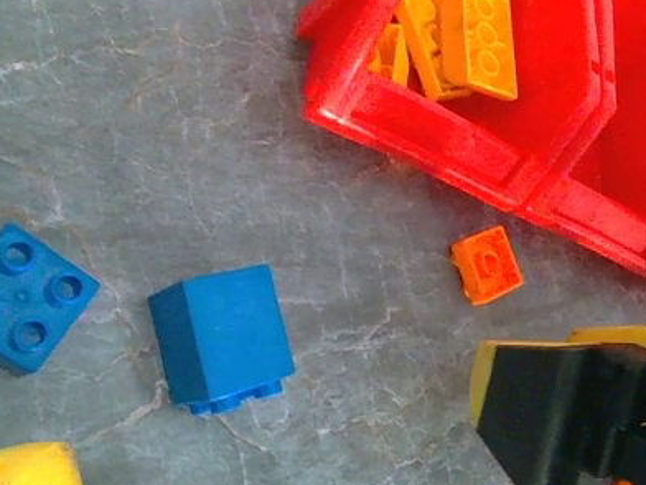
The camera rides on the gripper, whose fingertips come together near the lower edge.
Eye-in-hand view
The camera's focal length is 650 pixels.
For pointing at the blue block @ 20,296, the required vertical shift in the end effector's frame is down.
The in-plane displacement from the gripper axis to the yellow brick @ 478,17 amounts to 1.6 in to the right and 1.1 in up.
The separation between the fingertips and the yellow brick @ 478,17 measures 10.6 in.
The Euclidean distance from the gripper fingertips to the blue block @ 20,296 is 5.4 in.
